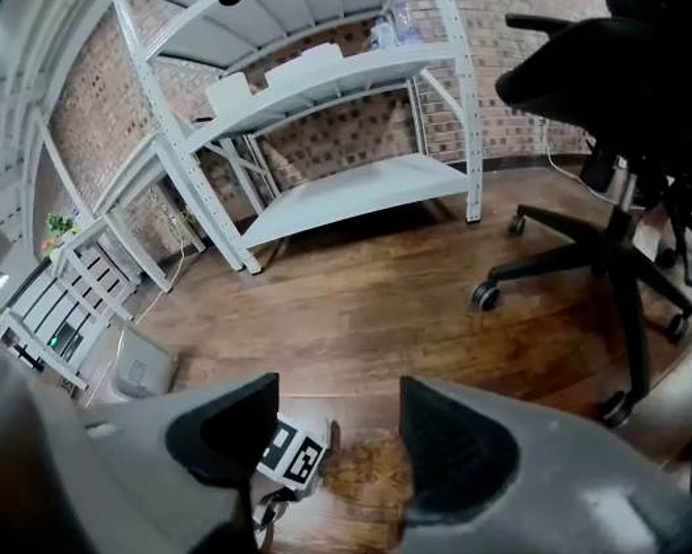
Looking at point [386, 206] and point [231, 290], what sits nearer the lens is point [386, 206].
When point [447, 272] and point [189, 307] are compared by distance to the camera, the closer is point [447, 272].
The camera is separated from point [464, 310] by 17.1 inches.
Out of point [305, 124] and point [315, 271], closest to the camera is point [315, 271].
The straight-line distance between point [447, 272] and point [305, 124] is 42.5 inches.
